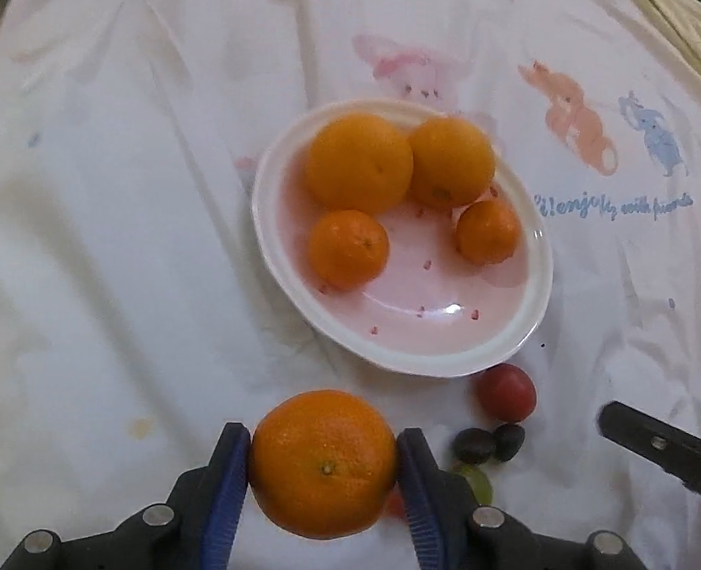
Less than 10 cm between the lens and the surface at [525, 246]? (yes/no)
no
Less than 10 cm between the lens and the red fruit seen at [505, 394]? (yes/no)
no
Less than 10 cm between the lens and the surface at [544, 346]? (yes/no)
no
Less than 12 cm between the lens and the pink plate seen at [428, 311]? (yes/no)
no
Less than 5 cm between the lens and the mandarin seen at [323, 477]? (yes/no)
no
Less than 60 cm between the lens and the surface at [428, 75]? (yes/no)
yes
